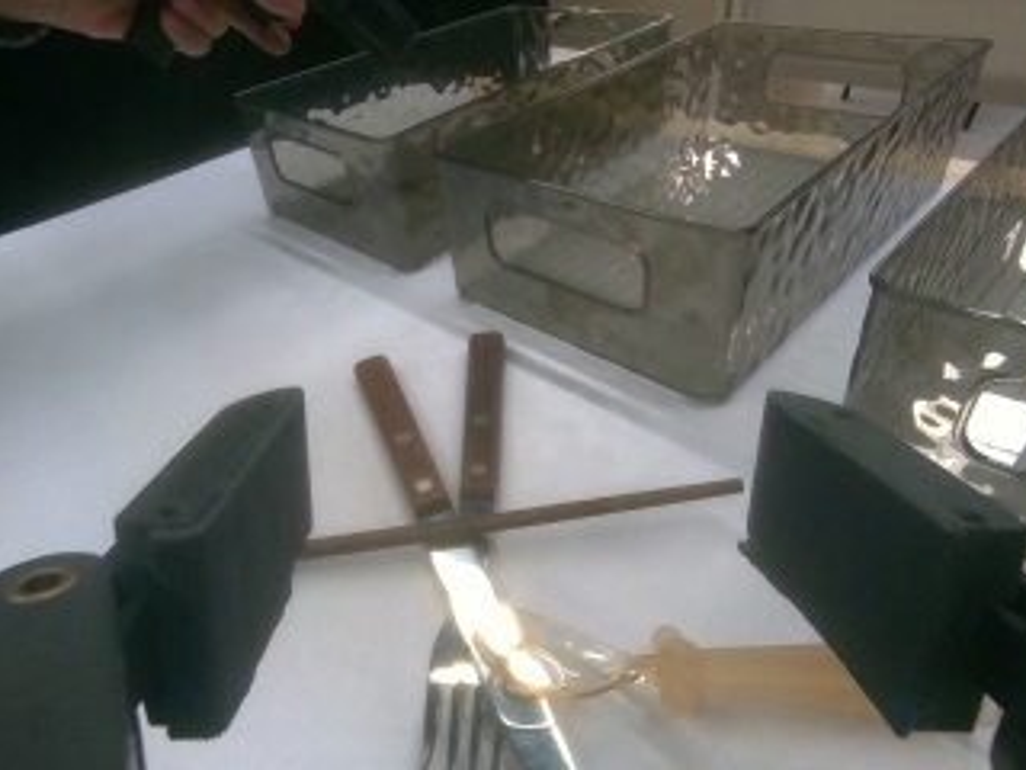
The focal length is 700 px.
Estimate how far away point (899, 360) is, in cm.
20.3
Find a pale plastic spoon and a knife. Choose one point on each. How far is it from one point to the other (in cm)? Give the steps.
Pale plastic spoon: at (540, 656), depth ≈ 20.2 cm
Knife: at (456, 559), depth ≈ 23.1 cm
Difference across the image ≈ 3.2 cm
Depth difference = 23.1 - 20.2 = 2.9 cm
Total distance = √(difference across the image² + depth difference²) = √(3.2² + 2.9²) = 4.3 cm
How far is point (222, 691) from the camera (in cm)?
7.1
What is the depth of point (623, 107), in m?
0.409
